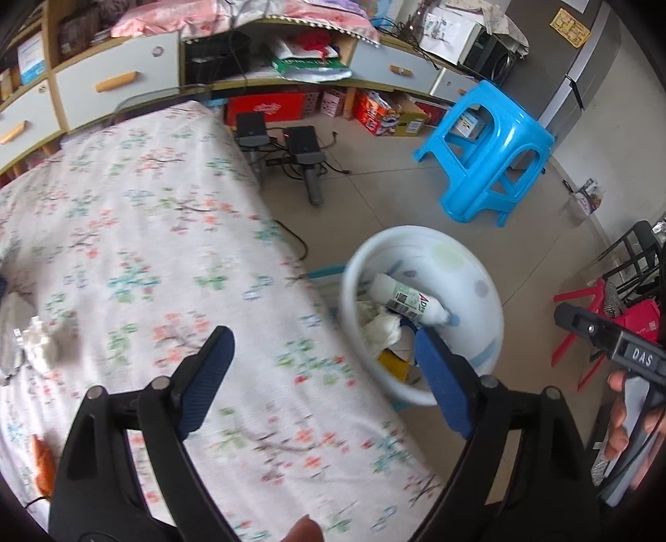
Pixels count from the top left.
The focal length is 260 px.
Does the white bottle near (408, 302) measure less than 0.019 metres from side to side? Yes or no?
No
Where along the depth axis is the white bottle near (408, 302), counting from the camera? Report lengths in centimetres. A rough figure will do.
30 centimetres
